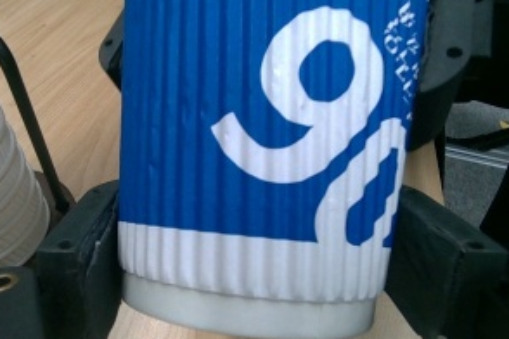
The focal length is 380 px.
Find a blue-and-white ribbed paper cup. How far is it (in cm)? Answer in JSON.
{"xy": [272, 63], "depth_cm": 5.7}
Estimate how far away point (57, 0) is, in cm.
46.4
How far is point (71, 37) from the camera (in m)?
0.405
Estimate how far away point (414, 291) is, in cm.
7.5
